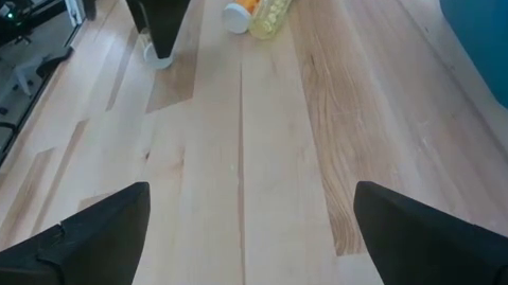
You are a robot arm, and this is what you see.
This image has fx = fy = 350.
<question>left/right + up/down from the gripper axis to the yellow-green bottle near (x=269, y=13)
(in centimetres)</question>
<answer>Right by 3.0 centimetres, up by 5.0 centimetres</answer>
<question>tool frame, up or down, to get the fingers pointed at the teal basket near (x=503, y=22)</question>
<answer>Up</answer>
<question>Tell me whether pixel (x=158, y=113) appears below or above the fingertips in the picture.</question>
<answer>Above</answer>
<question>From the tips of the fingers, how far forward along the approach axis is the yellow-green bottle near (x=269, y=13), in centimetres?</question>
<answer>Roughly 20.8 centimetres</answer>
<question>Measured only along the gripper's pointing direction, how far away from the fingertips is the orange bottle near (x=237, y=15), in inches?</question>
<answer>Roughly 8.5 inches</answer>
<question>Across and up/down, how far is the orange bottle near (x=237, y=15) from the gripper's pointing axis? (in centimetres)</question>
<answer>Right by 0.3 centimetres, up by 4.8 centimetres</answer>
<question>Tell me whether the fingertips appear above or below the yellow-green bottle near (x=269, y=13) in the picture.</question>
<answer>Below</answer>
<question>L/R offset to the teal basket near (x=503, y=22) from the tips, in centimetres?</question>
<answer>Right by 9.1 centimetres</answer>
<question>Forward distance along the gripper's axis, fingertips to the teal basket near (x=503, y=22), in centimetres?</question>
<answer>Roughly 3.3 centimetres</answer>
